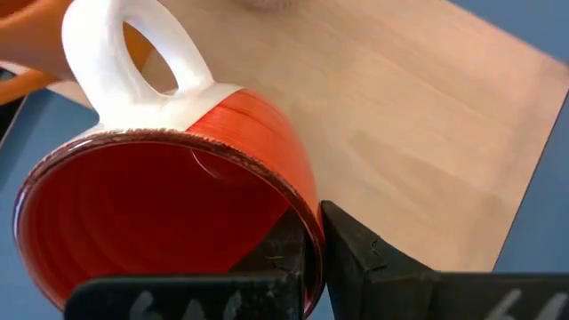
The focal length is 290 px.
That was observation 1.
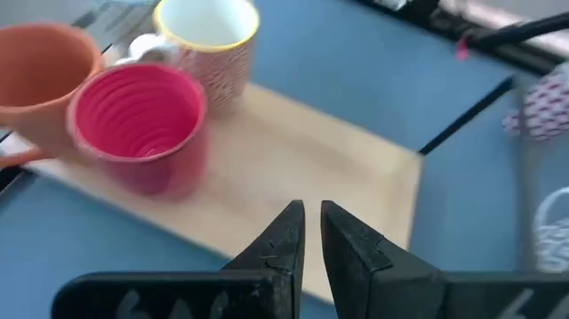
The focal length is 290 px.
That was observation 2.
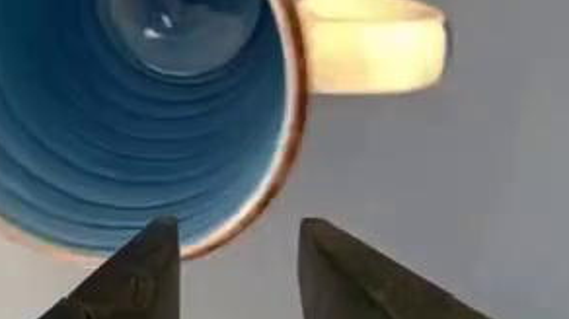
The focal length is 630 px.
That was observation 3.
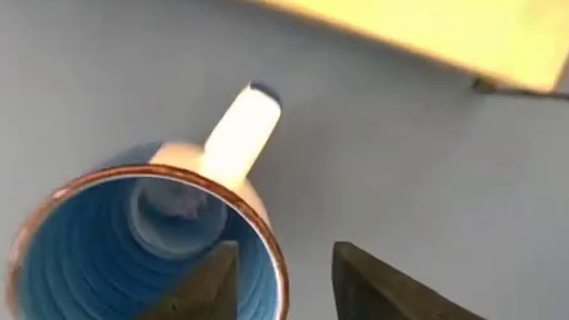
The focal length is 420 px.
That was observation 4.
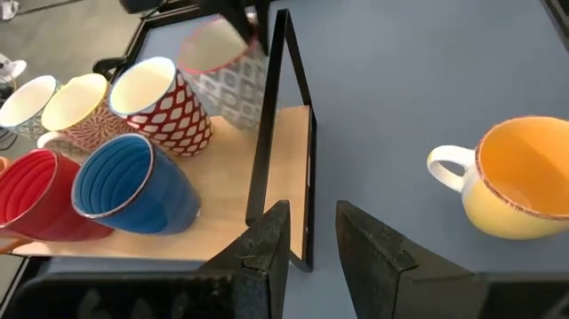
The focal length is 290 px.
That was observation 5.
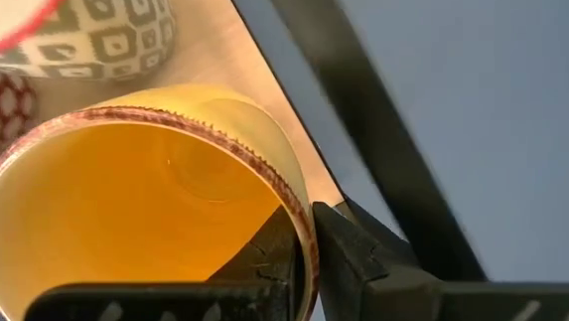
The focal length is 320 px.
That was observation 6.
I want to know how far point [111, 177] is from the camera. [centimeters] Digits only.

12.3

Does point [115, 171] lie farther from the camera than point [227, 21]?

No.

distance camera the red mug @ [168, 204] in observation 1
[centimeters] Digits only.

13.3

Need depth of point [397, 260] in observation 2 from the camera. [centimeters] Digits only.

6.2

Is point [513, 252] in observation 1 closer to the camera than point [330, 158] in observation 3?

No.

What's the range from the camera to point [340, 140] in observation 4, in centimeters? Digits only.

22.8

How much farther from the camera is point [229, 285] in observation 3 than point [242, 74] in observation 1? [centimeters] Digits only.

5.2

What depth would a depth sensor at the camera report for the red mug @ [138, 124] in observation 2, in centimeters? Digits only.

23.6

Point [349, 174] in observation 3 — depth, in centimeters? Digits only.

23.8

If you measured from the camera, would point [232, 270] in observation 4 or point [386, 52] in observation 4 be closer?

point [232, 270] in observation 4

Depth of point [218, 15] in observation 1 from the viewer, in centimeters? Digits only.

21.1

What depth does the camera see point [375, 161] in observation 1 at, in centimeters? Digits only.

21.8

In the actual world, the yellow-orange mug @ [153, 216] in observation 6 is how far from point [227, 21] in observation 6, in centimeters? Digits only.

12.1

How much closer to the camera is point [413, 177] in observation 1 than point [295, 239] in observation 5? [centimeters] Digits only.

7.2

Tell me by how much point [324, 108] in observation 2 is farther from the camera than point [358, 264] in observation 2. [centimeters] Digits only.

35.2

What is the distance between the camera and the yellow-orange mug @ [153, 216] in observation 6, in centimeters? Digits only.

13.8

